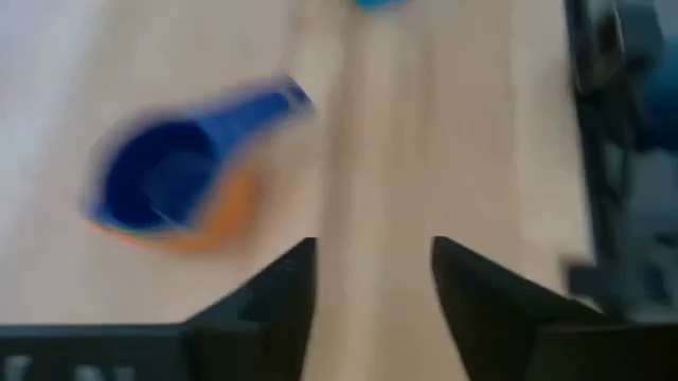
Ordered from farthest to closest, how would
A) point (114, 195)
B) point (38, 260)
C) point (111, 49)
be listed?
point (111, 49) → point (38, 260) → point (114, 195)

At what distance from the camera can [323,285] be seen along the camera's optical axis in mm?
225

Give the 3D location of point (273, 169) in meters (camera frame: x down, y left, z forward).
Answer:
(-0.018, 0.050, 0.253)

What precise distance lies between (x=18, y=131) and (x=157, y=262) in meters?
0.17

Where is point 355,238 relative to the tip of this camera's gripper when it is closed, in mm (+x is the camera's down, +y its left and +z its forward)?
(11, 1, 124)

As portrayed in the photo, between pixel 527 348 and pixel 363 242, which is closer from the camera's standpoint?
pixel 527 348

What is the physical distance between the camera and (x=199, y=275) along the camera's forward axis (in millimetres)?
230

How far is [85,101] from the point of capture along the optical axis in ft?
0.93

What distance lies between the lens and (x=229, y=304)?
2.48 inches

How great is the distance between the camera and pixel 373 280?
0.22 metres

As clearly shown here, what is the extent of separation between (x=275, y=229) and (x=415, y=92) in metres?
0.15

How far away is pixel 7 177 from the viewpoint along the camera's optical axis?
26.1 centimetres

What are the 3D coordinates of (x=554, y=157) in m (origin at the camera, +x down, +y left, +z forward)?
(-0.027, -0.154, 0.247)

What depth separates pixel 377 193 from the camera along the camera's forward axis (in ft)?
0.80

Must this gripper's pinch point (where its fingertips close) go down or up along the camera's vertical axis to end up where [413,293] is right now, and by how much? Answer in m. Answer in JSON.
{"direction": "down", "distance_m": 0.045}

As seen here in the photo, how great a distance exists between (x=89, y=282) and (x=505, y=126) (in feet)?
1.04

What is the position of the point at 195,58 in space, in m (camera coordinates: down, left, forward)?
(-0.115, 0.125, 0.291)

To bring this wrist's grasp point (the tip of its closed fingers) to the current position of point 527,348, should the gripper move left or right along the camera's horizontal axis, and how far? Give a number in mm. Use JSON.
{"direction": "right", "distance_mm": 22}

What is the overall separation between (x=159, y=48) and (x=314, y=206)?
202mm

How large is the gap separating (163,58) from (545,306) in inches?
12.94

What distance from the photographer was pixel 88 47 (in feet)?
0.99

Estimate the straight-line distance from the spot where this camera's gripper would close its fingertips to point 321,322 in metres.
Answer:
0.13

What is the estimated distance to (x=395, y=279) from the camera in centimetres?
22.4

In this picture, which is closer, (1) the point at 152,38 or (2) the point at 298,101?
(2) the point at 298,101

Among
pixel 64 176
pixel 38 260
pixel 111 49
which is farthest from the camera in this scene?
pixel 111 49

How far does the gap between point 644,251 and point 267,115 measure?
0.851ft
